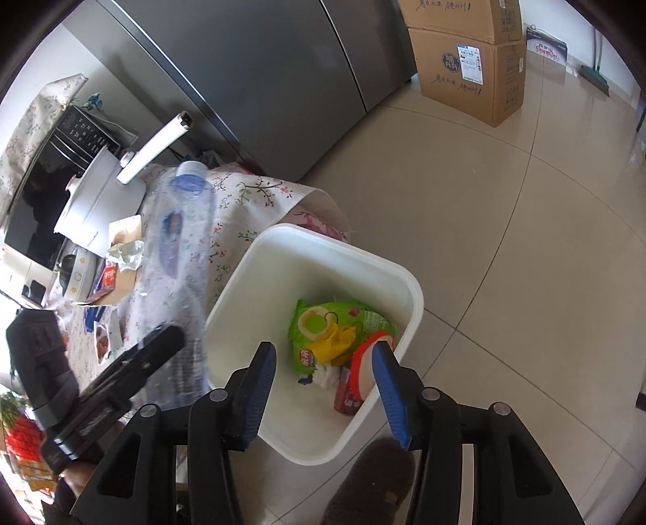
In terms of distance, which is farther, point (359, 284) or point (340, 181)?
point (340, 181)

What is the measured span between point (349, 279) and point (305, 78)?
0.516m

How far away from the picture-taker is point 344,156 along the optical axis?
26.82 inches

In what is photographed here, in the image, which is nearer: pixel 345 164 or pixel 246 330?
pixel 246 330

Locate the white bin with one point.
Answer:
(323, 262)

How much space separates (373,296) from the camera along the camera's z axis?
337 millimetres

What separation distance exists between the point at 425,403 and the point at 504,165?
72.2 cm

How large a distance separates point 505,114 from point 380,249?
0.685 m

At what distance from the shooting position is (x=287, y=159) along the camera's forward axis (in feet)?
1.863

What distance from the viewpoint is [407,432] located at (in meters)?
0.065

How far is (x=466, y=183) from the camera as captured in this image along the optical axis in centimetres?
51.5

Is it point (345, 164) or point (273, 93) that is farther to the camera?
point (345, 164)

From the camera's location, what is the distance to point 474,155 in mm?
533

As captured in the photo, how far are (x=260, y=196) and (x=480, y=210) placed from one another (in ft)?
1.599

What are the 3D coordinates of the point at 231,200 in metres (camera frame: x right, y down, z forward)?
(-0.117, -0.106, 0.288)

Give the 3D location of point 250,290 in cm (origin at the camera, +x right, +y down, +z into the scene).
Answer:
(-10.1, 0.8, 32.7)

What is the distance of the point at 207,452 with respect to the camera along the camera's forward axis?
50 millimetres

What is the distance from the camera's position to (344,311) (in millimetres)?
415
